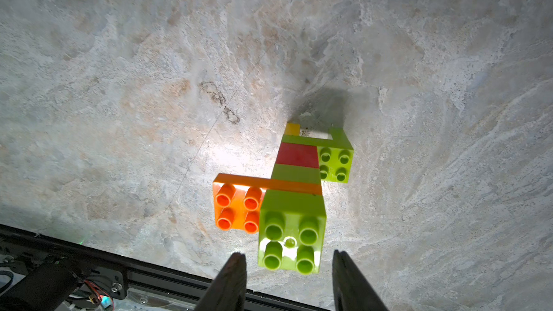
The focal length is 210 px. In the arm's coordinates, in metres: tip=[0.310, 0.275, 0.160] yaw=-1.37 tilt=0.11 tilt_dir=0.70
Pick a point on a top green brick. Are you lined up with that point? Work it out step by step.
Top green brick: at (291, 238)
Going straight down, the gripper lands at: (287, 242)
Error right in the image ≈ 0.001 m
Error up in the image ≈ 0.002 m
Image right, in the arm's axes = (cos(yaw), sin(yaw)) = (cos(-1.37), sin(-1.37)) = (0.199, -0.980)
Image up, in the arm's axes = (-sin(yaw), cos(yaw)) = (0.980, 0.199)
Move = error right · image right + error up · image up = 0.001 · (0.199, -0.980) + 0.002 · (0.980, 0.199) = (0.002, -0.001) m
New position = tip + move = (0.310, 0.275) + (0.002, -0.001) = (0.312, 0.274) m
Length of the move = √(0.002² + (-0.001)²) = 0.002 m
Lined up (within 0.02 m)? 0.002 < 0.02, so yes
